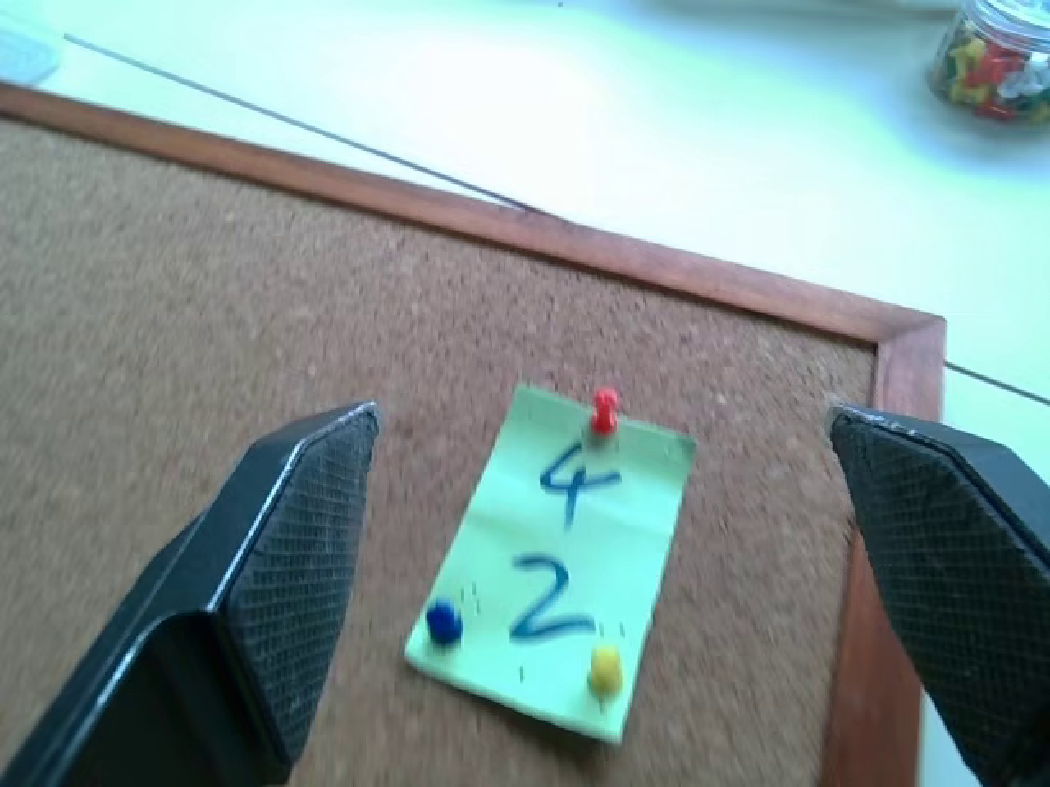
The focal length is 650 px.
Do you know how wide the green note is (inches)? Roughly is fine. The green note is roughly 2in across.
